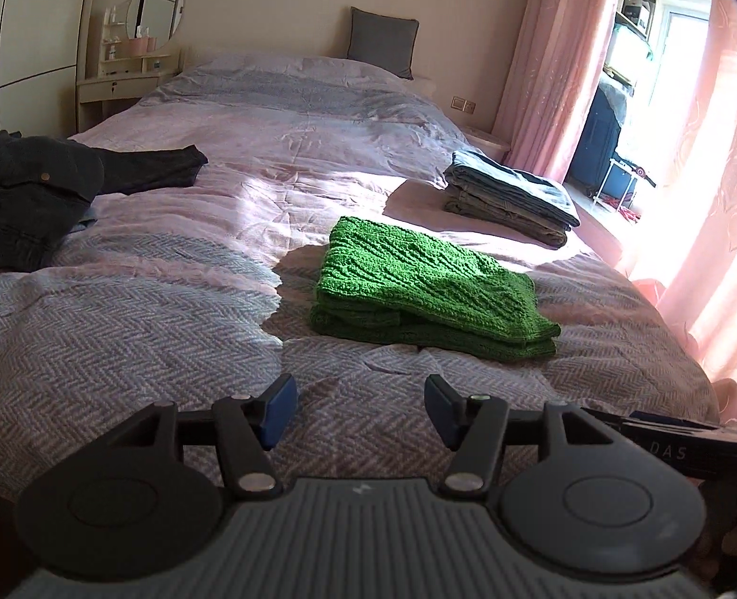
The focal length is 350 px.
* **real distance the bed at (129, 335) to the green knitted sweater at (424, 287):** 291 mm
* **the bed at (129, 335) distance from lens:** 239 mm
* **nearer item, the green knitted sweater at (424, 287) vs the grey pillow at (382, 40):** The green knitted sweater
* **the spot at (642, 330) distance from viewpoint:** 484 mm
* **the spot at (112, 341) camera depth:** 228 mm
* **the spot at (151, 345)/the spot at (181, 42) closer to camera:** The spot at (151, 345)
